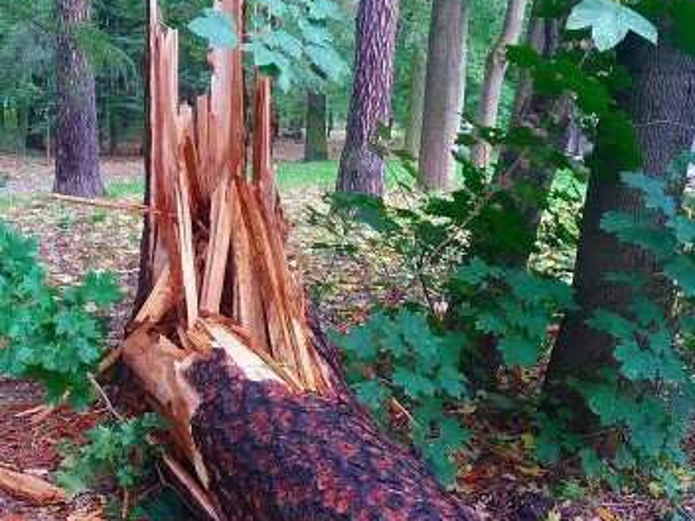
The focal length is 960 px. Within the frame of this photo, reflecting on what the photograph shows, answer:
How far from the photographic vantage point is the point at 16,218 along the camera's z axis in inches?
391

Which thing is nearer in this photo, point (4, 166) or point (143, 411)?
point (143, 411)

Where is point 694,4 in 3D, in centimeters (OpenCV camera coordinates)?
(129, -95, 356)

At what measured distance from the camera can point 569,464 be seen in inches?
167

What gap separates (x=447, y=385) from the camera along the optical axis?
143 inches

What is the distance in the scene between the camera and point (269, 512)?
9.14ft

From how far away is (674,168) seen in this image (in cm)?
362

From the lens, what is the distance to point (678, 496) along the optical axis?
407cm

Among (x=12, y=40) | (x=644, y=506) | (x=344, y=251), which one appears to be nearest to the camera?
(x=644, y=506)

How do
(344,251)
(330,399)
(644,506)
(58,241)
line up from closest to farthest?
(330,399) < (644,506) < (344,251) < (58,241)

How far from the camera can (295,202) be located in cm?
1258

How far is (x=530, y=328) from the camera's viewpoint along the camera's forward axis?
3.84 meters

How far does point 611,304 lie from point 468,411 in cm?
97

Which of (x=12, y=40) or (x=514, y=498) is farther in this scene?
(x=12, y=40)

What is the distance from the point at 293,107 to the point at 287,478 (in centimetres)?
2662

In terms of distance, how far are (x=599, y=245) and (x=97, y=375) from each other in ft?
7.53

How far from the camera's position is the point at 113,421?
3972 mm

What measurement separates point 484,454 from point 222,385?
1.56 m

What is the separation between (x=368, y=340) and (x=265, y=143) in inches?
38.7

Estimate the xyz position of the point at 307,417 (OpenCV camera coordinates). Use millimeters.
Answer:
(-129, 502, 3059)

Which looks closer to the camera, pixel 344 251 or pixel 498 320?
pixel 498 320

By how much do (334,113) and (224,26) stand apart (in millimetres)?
35153

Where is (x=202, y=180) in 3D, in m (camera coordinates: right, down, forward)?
(-0.62, -0.34, 4.17)
